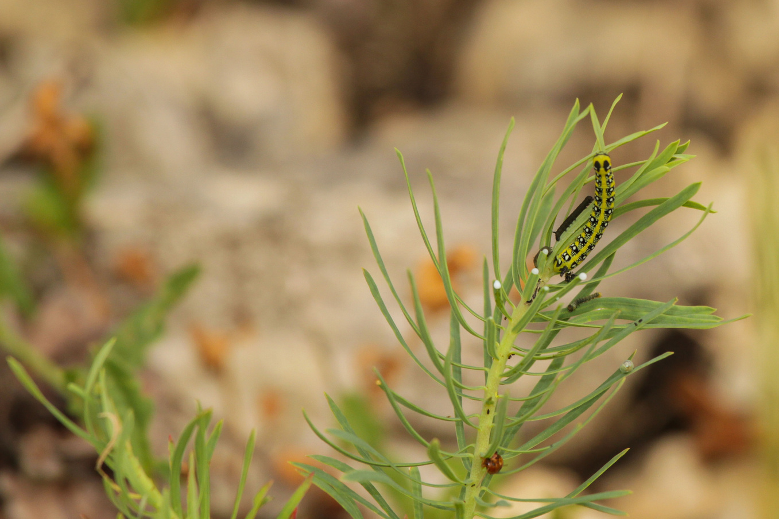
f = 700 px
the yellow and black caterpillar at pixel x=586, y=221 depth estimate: 14.3 centimetres
